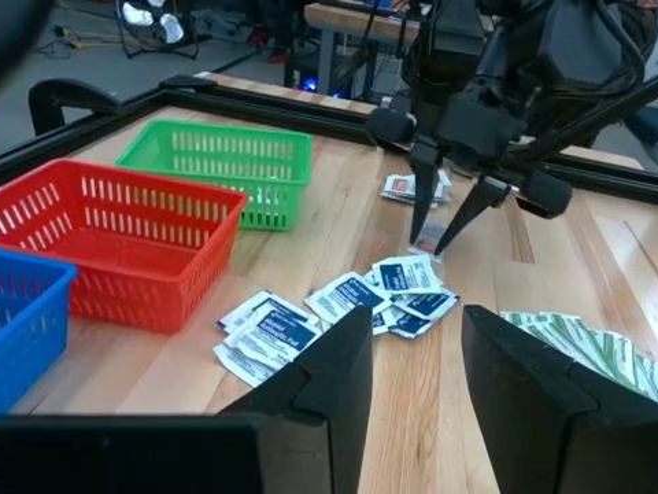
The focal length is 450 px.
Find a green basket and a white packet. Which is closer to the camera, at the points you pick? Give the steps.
Green basket: pixel (237, 158), depth ≈ 45.7 cm
White packet: pixel (347, 294), depth ≈ 33.9 cm
Comparison: 33.9 < 45.7
Closer: white packet
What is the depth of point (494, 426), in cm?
8.5
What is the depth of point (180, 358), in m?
0.273
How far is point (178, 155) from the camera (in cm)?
44.4
